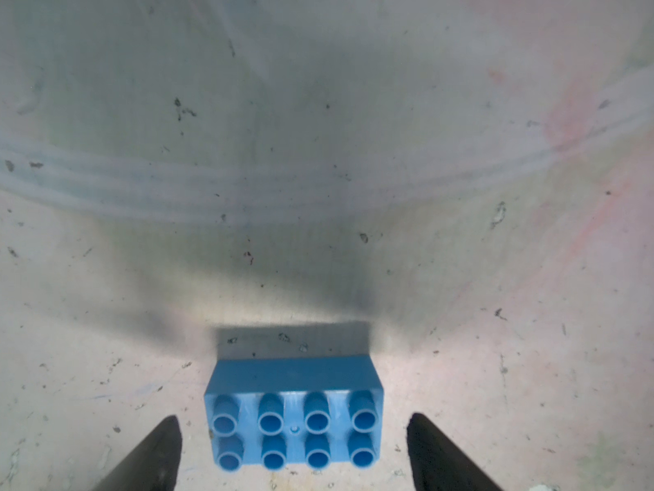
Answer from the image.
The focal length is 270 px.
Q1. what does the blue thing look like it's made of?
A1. it looks like it's made of shiny plastic.

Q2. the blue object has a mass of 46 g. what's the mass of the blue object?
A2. the blue object has a mass of 46 g.

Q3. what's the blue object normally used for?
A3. building things in play

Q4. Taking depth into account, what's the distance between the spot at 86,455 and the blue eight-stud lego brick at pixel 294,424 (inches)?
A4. about 4.2 in

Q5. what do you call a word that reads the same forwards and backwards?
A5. a palindrome

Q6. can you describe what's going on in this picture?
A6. a blue toy brick with eight hollow studs sits on a scuffed, pale surface marked with dark flecks and faint pinkish smears. two dark gripper fingers reach in from the bottom edge, one on either side of the brick. a pale curved band runs across the upper part of the view.

